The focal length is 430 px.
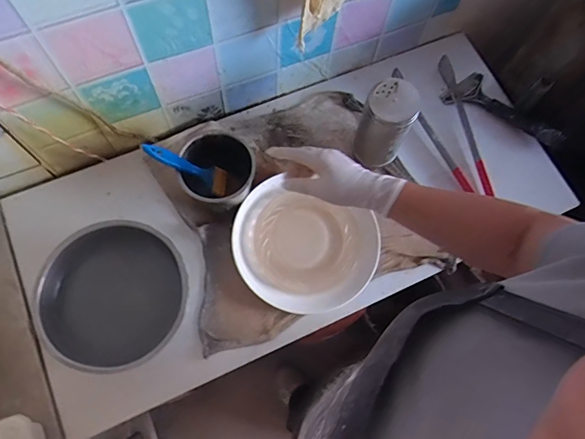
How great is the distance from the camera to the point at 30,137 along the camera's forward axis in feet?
2.043

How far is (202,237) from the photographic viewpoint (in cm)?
69.2

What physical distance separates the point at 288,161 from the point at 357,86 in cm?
32.8

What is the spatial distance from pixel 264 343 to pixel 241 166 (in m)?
0.280

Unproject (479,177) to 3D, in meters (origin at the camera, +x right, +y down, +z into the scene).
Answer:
(0.329, -0.073, 0.747)

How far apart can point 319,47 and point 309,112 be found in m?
0.116

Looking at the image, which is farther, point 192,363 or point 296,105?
point 296,105

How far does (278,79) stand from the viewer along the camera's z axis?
0.755 metres

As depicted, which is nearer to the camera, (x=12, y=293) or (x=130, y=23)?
(x=130, y=23)

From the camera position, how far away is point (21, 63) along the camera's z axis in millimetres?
508

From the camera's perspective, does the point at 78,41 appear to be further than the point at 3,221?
No

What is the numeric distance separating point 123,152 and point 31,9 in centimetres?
30.9

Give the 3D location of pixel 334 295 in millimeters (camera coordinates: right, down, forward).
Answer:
(65, 117, 654)

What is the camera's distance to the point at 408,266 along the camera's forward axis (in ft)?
2.282

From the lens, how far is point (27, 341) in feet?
2.089

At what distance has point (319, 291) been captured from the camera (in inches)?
25.86

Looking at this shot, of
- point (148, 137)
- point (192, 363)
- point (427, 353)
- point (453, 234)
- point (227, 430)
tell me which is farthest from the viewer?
point (227, 430)

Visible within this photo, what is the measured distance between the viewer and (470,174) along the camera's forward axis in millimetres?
741

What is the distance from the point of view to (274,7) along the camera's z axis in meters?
0.594

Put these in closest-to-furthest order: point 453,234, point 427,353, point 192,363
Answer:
point 427,353, point 453,234, point 192,363

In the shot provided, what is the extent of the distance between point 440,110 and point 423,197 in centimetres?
33.3

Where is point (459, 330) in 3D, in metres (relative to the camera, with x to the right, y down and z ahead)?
(0.112, 0.075, 0.286)

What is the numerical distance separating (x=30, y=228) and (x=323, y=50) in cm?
57.2
